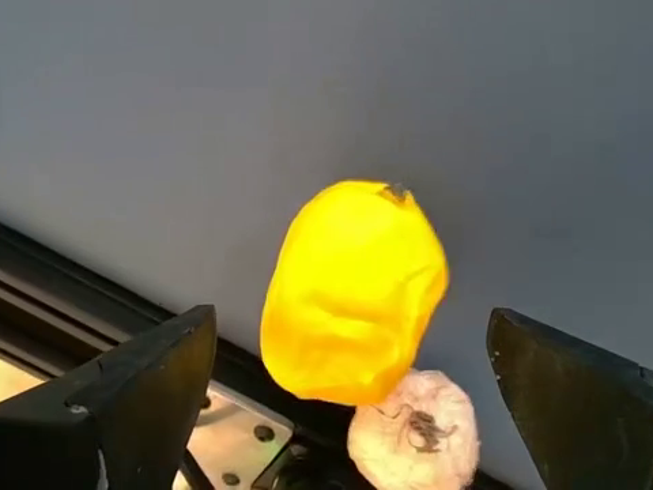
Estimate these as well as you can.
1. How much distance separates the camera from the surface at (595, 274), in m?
Approximately 0.132 m.
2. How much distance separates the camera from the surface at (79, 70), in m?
Approximately 0.139 m.
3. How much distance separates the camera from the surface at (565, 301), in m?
Approximately 0.140 m.
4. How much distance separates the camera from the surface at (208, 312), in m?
Approximately 0.098 m.
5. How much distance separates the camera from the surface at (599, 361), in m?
Approximately 0.074 m.
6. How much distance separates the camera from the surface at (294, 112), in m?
Approximately 0.129 m.
